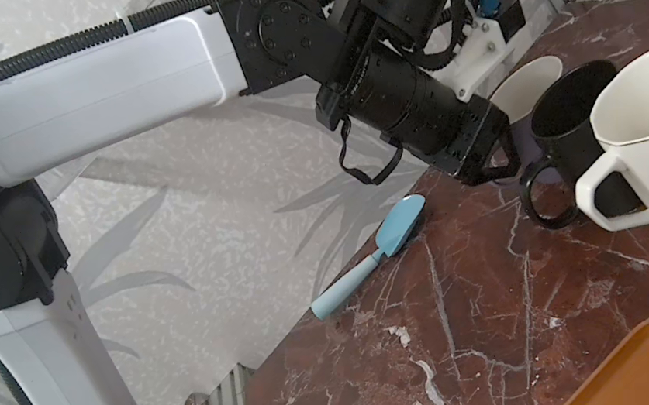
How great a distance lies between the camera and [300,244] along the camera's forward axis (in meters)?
0.812

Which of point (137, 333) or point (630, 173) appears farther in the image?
point (137, 333)

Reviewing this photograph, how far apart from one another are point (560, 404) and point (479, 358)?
98mm

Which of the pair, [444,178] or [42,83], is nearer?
[42,83]

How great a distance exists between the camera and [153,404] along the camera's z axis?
82.1cm

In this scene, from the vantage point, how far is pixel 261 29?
36.6 centimetres

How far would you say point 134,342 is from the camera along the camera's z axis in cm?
79.2

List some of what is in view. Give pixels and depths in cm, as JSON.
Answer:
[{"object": "black joint disc", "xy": [284, 29], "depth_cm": 36.9}]

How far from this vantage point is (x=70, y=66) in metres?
0.357

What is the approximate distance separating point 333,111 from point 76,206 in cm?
46.4

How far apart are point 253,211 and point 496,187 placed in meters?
0.357

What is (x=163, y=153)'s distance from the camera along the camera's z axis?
0.741 metres

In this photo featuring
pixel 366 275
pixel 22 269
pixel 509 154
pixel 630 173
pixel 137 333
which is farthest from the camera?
pixel 137 333

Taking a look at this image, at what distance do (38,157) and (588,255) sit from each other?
41.7 cm

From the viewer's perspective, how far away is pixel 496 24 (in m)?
0.444

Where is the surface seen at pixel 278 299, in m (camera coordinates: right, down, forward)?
(-0.068, 0.146, 0.826)

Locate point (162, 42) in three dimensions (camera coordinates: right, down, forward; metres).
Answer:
(-0.100, -0.093, 0.363)

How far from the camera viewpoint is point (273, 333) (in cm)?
83.6
